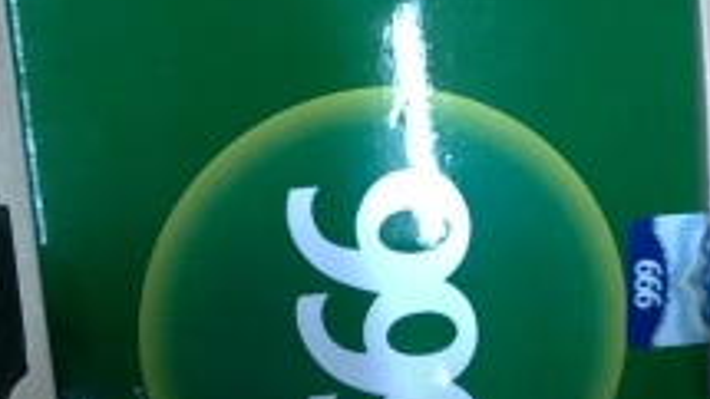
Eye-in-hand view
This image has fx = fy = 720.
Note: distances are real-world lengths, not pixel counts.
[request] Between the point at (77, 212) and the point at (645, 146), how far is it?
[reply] 6.1 cm
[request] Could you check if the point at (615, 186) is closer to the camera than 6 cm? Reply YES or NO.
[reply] NO
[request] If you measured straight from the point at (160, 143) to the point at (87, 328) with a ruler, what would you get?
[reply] 2.2 cm
